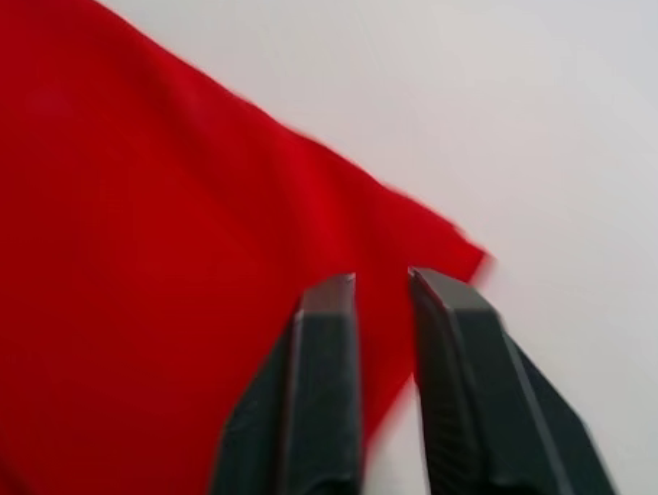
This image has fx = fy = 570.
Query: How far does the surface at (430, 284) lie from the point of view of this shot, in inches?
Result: 3.3 in
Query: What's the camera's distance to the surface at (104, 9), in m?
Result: 0.183 m
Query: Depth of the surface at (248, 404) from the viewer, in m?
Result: 0.067 m
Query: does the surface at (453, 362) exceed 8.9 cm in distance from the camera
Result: no
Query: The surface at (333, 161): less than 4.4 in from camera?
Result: no
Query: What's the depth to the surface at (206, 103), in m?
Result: 0.150 m
